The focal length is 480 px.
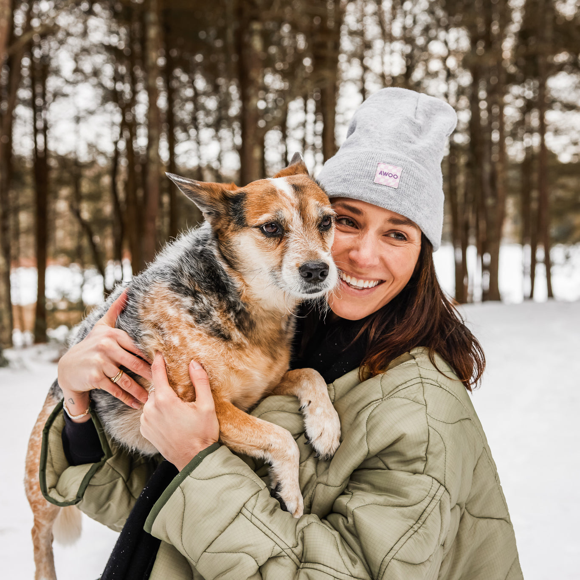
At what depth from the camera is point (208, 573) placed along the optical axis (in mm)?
1325

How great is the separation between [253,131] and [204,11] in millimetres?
6977

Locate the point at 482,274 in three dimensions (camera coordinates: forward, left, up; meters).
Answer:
(13.21, -5.36, 0.42)

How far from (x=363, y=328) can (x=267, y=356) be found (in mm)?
473

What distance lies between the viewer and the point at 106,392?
7.25ft

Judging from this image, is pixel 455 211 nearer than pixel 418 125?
No

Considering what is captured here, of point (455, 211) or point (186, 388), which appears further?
point (455, 211)

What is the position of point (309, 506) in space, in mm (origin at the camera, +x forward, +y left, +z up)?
(1616, -66, -736)

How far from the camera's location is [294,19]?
8656mm

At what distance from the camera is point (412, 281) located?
2.08m

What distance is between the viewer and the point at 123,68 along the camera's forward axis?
13.9 m

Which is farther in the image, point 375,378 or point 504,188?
point 504,188

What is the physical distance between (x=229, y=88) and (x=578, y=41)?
27.5 feet

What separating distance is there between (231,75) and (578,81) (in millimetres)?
9531

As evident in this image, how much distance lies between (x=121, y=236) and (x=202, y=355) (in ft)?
45.9

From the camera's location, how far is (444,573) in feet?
5.17

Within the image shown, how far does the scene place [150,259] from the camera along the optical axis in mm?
7500

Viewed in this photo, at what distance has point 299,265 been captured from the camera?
2.03m

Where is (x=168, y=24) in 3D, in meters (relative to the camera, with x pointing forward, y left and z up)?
(12.59, 3.21, 7.03)

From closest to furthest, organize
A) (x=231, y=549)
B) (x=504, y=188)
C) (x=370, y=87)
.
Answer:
1. (x=231, y=549)
2. (x=504, y=188)
3. (x=370, y=87)

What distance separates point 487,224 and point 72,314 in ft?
37.0

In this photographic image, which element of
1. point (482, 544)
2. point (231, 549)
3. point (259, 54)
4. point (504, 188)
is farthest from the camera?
point (504, 188)

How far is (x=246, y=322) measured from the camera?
84.0 inches
